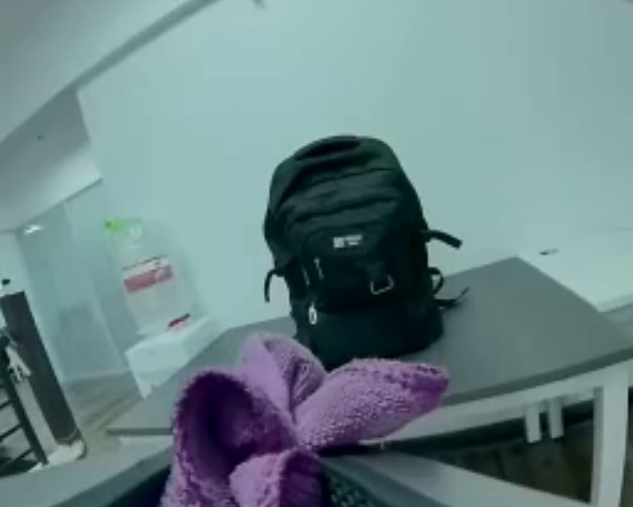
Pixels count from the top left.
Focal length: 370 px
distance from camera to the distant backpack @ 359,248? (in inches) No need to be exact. roughly 29 in
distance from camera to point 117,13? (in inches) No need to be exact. roughly 56 in
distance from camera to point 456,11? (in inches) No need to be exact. roughly 48 in
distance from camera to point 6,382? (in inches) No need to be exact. roughly 71 in
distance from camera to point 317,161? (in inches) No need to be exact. roughly 31 in
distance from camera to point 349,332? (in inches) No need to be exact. roughly 32 in
